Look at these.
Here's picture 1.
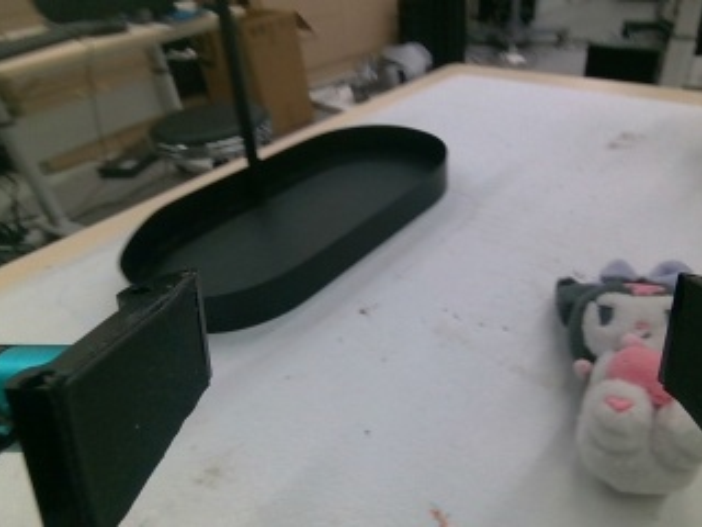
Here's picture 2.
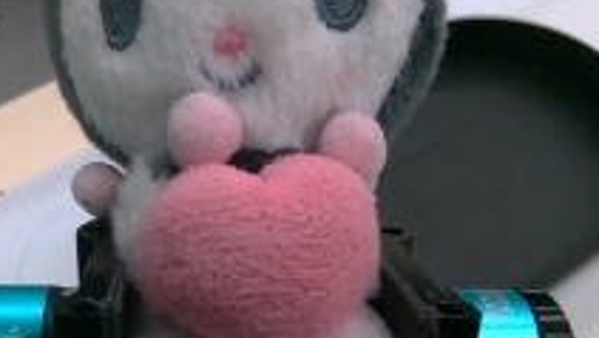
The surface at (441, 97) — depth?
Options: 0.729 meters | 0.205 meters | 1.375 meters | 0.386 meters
0.386 meters
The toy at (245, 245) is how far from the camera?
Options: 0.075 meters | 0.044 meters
0.075 meters
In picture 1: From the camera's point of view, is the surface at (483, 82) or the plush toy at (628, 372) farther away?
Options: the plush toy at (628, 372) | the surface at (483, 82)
the surface at (483, 82)
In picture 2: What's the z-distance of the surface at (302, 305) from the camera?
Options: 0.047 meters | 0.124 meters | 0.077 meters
0.077 meters
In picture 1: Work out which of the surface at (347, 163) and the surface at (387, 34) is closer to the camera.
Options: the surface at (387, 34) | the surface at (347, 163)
the surface at (347, 163)
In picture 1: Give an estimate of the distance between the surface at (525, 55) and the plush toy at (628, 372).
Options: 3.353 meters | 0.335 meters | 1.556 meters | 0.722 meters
3.353 meters
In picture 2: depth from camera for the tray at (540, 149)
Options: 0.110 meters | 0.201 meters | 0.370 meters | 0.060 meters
0.370 meters
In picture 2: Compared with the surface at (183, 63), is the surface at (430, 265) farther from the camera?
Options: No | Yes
Yes
